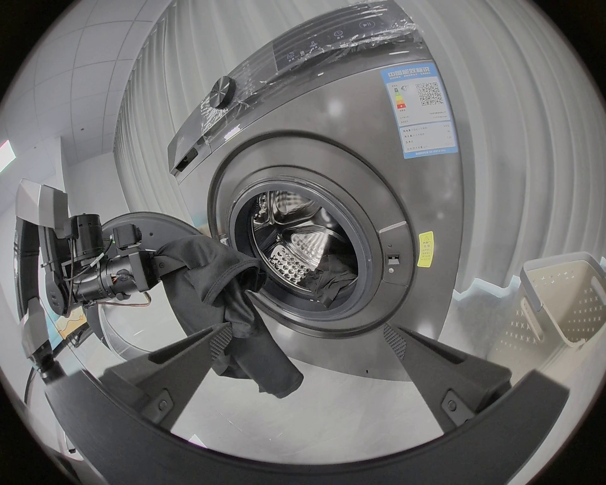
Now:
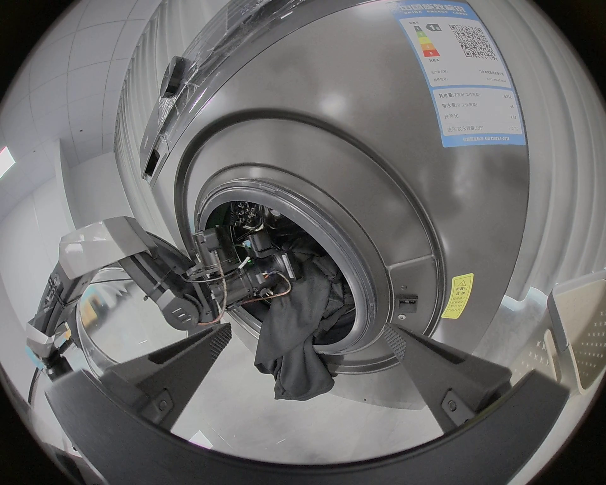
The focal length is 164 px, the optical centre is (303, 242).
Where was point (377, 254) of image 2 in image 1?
[370, 223]
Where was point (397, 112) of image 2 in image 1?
[378, 138]
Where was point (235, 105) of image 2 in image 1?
[278, 126]
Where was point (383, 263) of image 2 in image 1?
[375, 228]
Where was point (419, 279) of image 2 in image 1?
[399, 238]
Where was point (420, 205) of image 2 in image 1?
[393, 189]
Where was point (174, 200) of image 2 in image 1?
[208, 192]
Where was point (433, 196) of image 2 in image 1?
[400, 184]
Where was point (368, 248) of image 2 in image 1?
[364, 219]
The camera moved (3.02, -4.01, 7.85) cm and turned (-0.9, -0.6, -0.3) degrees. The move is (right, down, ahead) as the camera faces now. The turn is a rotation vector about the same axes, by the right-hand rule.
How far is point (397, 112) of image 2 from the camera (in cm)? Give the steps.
In image 1: (378, 138)
Lens distortion: too large to triangulate
Depth ≈ 7.3 cm
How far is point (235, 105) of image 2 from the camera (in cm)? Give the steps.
In image 1: (278, 126)
Lens distortion: too large to triangulate
Depth ≈ 11.4 cm
